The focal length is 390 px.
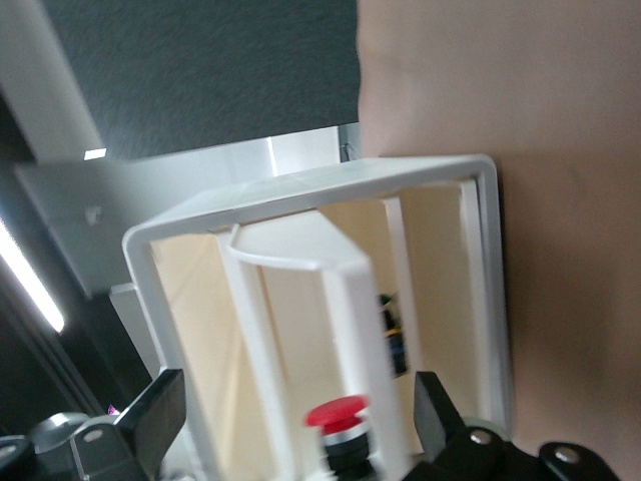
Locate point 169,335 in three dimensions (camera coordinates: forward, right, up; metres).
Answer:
(0.298, -0.118, -0.070)

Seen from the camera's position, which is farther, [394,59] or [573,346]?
[394,59]

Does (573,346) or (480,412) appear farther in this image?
(480,412)

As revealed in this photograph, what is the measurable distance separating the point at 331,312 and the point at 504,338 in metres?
0.197

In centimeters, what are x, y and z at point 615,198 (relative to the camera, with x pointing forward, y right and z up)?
(21.0, 15.9, 2.5)

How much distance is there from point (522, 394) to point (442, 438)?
27.5 centimetres

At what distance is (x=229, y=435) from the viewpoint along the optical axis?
14.75 inches

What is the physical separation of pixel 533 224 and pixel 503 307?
0.089m

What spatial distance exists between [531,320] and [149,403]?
0.949 ft

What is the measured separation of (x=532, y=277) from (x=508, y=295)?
43 mm

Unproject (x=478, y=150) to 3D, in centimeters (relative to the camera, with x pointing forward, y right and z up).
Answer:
(33.7, 13.5, 8.2)

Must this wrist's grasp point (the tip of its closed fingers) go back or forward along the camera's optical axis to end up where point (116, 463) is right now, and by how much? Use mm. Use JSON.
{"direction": "back", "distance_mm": 77}

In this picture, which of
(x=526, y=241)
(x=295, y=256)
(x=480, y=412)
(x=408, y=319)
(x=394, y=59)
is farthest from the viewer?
(x=394, y=59)

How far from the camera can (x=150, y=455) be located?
121 millimetres

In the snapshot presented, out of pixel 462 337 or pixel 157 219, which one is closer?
pixel 157 219

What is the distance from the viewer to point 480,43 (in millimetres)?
305

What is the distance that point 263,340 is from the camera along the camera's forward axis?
0.319 m

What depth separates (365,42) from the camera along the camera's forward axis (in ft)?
1.940

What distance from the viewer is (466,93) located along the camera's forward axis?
1.111 feet

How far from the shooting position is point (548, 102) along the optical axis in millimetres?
246

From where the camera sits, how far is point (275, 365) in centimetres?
33.0

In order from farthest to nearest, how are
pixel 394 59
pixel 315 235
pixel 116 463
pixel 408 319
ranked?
pixel 394 59
pixel 408 319
pixel 315 235
pixel 116 463

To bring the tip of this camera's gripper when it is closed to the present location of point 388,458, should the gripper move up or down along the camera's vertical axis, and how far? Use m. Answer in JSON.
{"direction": "down", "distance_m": 0.065}

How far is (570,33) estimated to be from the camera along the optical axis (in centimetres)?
21.9

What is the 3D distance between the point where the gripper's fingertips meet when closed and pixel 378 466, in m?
0.102

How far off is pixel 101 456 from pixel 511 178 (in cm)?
30.3

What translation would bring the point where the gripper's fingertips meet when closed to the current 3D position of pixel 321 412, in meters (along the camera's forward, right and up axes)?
(0.055, 0.009, -0.033)
